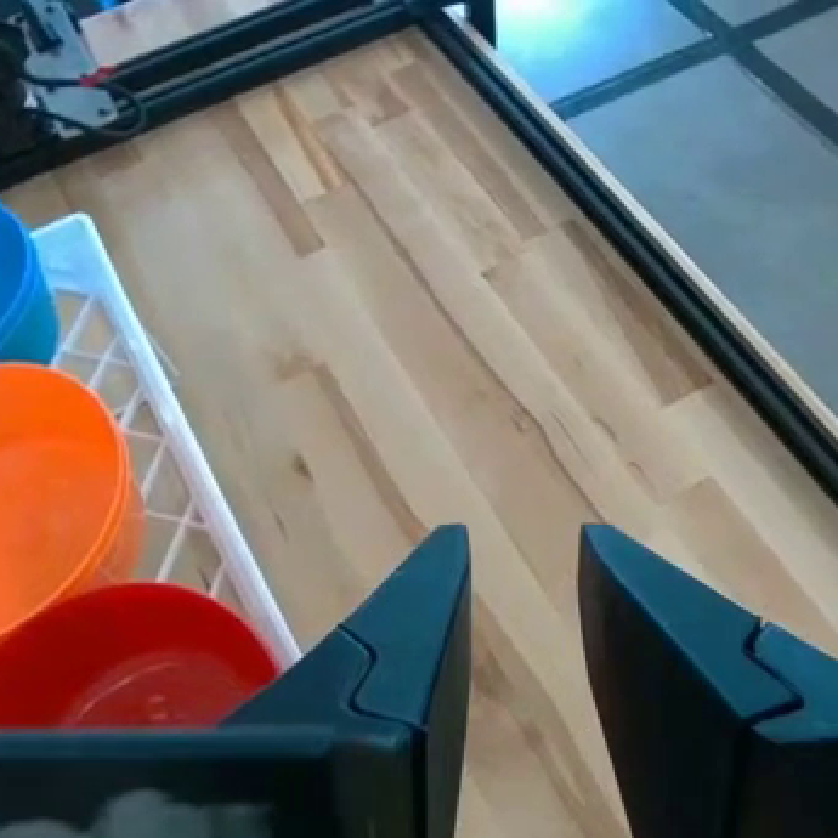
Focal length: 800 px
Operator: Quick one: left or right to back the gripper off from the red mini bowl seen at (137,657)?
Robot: right
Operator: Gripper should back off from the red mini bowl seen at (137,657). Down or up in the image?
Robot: up
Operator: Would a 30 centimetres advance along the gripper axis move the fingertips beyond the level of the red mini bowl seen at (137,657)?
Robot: yes
